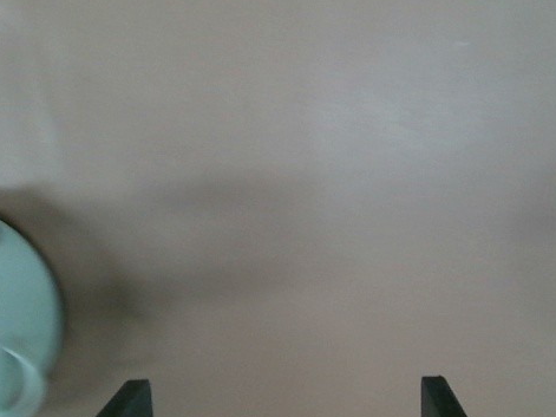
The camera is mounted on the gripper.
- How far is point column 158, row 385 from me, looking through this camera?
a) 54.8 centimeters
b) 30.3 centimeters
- a)
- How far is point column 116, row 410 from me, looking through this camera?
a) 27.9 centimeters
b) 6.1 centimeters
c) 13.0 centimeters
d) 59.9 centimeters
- c)
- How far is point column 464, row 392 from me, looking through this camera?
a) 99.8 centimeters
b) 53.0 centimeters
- b)
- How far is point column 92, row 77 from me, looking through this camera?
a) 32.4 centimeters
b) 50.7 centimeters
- b)
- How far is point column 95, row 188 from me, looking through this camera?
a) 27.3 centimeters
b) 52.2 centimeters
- b)
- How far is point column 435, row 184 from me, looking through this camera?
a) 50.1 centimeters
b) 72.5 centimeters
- a)
